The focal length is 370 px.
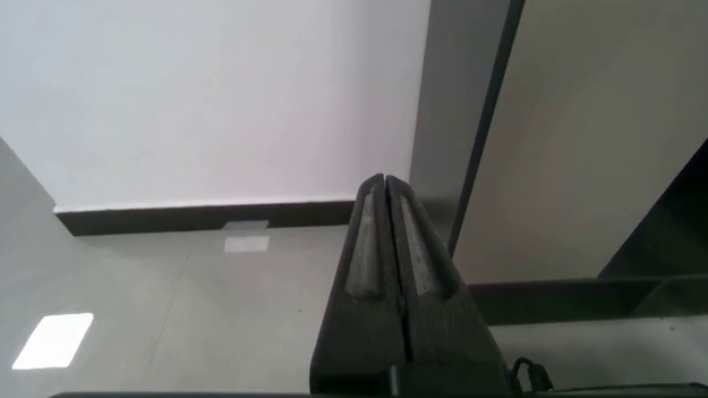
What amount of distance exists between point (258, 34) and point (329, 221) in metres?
0.377

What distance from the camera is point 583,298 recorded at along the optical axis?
1.969ft

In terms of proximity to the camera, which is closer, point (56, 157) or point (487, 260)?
point (487, 260)

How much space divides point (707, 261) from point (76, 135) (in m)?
0.983

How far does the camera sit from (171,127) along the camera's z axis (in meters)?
0.590

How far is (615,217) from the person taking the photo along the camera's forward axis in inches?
16.65

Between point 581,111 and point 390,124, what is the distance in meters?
0.336

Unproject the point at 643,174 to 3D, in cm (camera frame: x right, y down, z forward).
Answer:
(29.8, -2.6, 37.7)

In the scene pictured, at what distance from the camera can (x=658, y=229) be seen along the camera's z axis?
1.880 ft

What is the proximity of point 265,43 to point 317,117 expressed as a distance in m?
0.135

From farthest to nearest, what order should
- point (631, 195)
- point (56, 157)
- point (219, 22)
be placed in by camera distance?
point (56, 157), point (219, 22), point (631, 195)

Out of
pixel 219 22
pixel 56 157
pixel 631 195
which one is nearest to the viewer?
pixel 631 195

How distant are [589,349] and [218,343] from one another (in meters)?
0.596

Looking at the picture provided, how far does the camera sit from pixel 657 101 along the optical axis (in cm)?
31.5

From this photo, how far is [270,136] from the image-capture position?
2.022 ft

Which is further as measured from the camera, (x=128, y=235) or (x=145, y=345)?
(x=128, y=235)

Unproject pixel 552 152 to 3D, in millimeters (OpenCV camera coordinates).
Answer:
(185, -43, 344)

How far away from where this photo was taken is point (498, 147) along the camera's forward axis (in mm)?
335

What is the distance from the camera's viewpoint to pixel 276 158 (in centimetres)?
65.0

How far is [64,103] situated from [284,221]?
0.399 m

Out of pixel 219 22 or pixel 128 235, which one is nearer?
pixel 219 22

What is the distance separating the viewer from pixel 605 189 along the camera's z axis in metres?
0.388

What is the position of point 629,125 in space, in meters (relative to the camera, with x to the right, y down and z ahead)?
(0.247, -0.066, 0.330)
